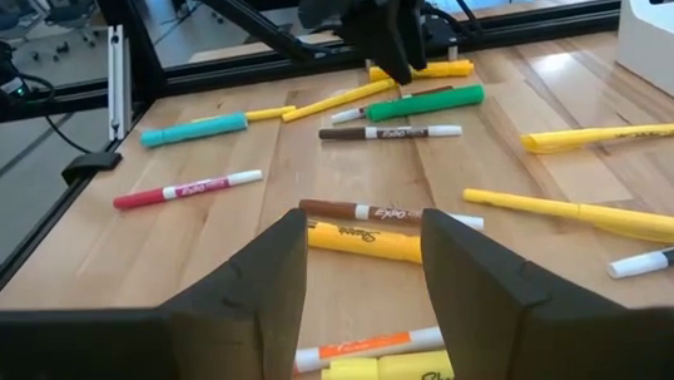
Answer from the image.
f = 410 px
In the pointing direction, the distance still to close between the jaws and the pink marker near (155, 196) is 0.231 m.
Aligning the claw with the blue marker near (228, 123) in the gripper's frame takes 0.123 m to the left and 0.068 m down.
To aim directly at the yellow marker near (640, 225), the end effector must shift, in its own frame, down.
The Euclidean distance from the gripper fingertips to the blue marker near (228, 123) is 0.366 m.
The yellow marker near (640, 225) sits 0.228 m from the gripper's fingertips.
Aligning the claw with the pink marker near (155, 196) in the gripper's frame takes 0.166 m to the left and 0.104 m down.
